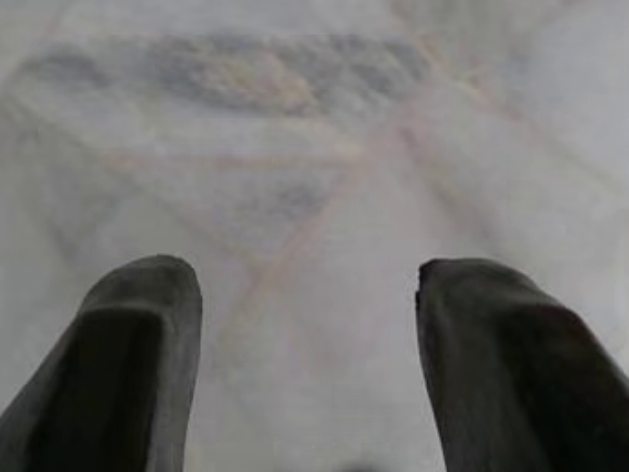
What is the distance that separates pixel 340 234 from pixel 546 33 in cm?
26.6

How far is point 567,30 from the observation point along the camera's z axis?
2.258ft

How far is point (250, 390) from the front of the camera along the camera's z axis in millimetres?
663

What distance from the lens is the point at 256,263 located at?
0.675m

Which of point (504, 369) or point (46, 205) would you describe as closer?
point (504, 369)

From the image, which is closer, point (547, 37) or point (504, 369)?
point (504, 369)

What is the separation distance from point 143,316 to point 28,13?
2.415 ft

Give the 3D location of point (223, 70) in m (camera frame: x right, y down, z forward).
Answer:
(-0.088, -0.158, 0.694)

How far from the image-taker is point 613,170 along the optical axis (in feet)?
2.215

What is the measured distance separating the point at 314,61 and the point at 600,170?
0.279m

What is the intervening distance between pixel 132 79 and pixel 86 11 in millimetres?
86

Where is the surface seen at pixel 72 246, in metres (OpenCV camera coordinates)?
(-0.231, 0.010, 0.683)

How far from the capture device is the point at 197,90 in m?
0.693

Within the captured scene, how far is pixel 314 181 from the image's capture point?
0.680 m

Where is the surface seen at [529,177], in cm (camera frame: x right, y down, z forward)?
(19.3, -5.3, 67.6)

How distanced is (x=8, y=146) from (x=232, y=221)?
0.234m

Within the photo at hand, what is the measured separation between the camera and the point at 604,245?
2.195 ft

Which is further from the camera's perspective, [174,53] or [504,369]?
[174,53]

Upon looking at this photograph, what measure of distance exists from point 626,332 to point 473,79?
0.264 meters

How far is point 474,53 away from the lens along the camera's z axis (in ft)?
2.257

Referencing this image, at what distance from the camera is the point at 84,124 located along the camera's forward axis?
0.695 m
